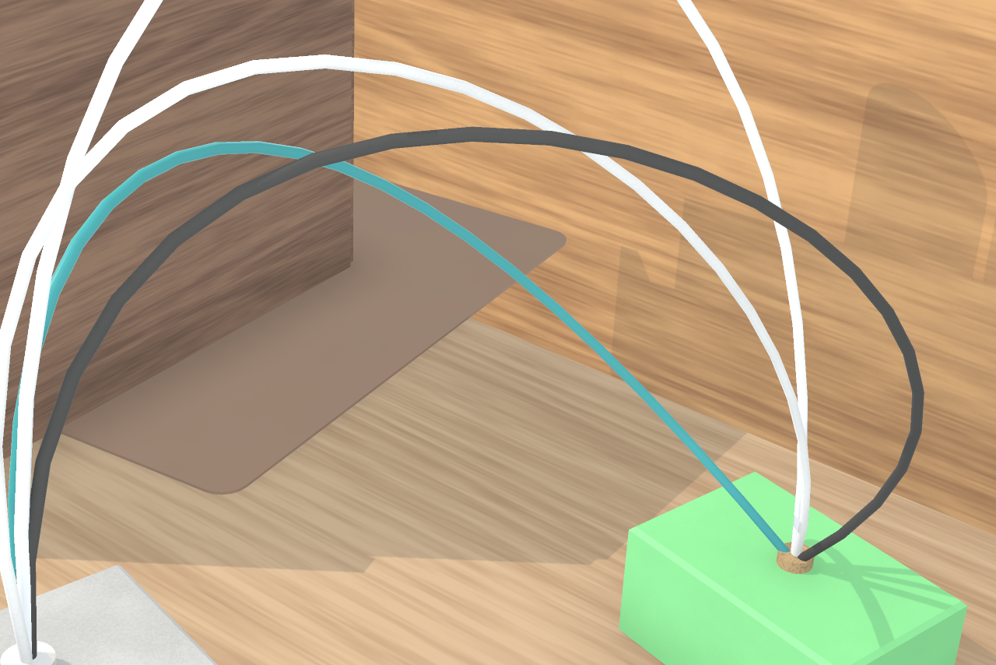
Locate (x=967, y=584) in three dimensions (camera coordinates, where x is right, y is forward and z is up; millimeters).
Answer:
(213, 792, -114)

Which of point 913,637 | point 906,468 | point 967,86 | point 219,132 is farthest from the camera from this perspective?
point 967,86

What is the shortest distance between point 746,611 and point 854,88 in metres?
0.59

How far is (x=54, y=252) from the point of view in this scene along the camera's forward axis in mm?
435

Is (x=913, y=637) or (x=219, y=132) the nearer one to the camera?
(x=913, y=637)

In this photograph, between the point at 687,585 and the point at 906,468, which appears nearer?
the point at 906,468

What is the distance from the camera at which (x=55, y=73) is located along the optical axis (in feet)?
2.60

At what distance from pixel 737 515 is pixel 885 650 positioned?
95mm

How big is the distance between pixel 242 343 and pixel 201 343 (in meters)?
0.02

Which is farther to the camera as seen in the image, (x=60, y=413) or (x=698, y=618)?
(x=698, y=618)

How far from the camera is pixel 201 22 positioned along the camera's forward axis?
862 mm

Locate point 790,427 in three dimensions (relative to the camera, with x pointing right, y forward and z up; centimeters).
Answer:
(22.1, 132.2, -7.1)

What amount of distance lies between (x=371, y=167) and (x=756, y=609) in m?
0.88

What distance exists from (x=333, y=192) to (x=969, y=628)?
0.43 meters

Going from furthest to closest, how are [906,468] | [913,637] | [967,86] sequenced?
[967,86]
[913,637]
[906,468]

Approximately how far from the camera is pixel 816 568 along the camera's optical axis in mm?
704

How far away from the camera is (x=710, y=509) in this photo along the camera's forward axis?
73.7cm

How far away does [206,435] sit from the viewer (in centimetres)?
86.9

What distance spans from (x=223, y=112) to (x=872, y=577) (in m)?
0.41

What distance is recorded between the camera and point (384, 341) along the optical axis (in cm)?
96.0

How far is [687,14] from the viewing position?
0.55 meters

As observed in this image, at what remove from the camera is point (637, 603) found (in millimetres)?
734

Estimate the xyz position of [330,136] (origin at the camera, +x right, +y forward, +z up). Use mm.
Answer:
(-94, 979, 110)
